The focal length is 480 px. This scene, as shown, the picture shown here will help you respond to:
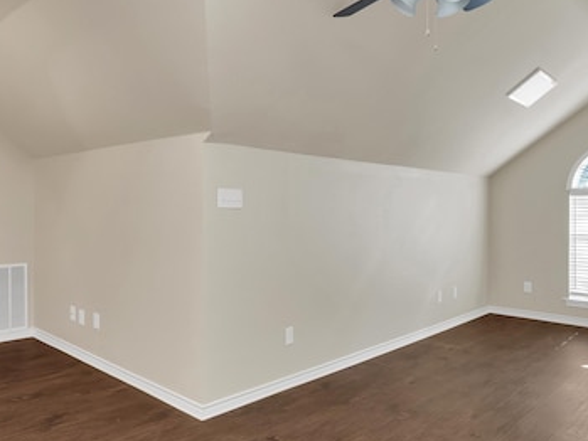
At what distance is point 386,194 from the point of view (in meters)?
4.99

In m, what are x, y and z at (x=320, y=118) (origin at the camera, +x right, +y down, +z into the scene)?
(0.17, -0.76, 3.65)

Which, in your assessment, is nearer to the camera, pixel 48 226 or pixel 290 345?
pixel 290 345

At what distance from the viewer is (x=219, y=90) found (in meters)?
2.80

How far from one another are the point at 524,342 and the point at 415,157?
7.76 feet

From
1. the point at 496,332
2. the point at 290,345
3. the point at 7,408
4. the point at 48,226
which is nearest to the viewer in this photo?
the point at 7,408

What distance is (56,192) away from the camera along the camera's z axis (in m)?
4.56

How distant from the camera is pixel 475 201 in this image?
22.6ft

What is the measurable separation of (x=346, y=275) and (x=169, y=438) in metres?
2.16

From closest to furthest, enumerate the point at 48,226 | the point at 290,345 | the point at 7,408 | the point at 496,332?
the point at 7,408, the point at 290,345, the point at 48,226, the point at 496,332

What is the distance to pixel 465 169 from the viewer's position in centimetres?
635

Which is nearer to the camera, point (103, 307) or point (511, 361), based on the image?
point (103, 307)

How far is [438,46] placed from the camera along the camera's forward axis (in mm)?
3633

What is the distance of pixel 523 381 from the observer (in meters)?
4.44

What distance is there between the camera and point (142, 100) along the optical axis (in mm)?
3119

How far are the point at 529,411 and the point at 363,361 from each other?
1.33m

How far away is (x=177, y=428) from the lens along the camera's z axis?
2.99 m

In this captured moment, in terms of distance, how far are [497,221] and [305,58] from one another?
16.9 ft

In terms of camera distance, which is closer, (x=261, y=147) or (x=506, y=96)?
(x=261, y=147)

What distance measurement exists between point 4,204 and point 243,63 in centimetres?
347

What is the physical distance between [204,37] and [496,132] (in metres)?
4.26

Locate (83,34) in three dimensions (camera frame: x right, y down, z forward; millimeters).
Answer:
(-1347, -1196, 2827)

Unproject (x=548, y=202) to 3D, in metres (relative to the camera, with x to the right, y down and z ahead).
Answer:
(3.20, -0.24, 6.96)
